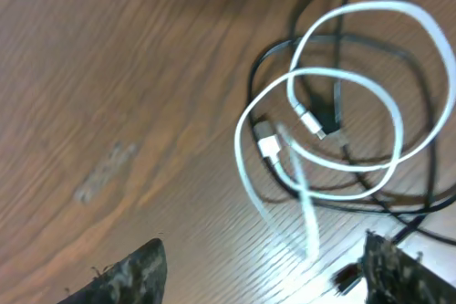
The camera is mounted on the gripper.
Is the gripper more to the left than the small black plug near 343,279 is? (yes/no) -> yes
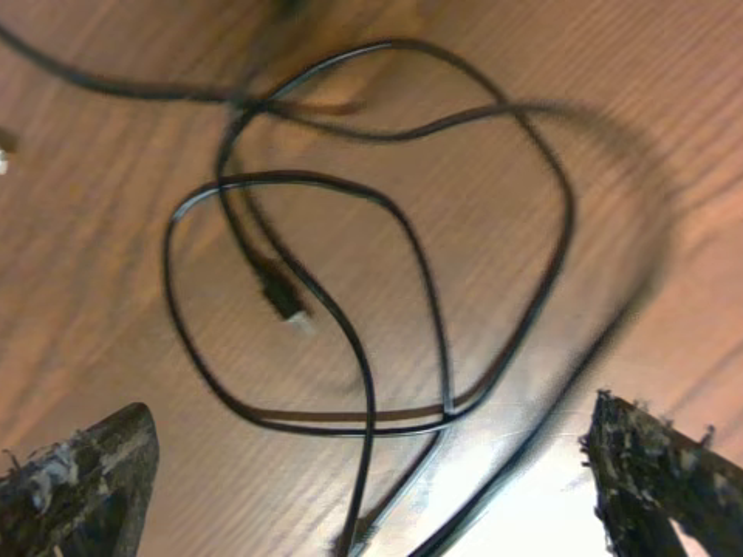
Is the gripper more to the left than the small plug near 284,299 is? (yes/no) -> no
